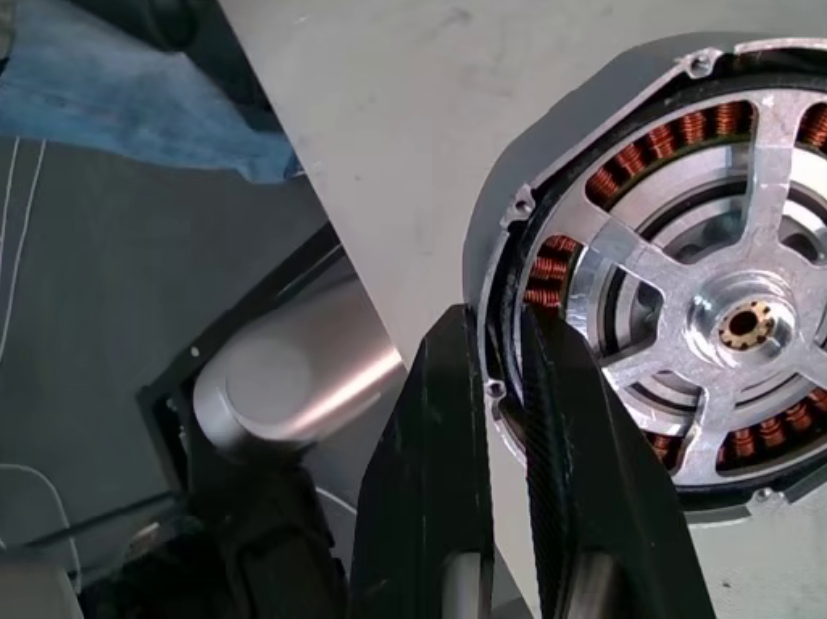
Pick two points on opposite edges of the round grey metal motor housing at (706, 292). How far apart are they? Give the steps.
Actual size ~ 7.6 cm
Endpoints: (706, 34), (706, 518)
Size in pixels = 518 - 34 = 484 px
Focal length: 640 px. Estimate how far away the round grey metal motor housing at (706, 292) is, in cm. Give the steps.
Depth = focal length * actual size / size in pixels = 640 * 7.6 / 484 = 10.0 cm
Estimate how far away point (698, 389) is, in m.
0.100
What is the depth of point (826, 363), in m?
0.096
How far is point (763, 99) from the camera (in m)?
0.084
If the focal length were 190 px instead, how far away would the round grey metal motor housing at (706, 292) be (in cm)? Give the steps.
Depth = focal length * actual size / size in pixels = 190 * 7.6 / 484 = 3.0 cm
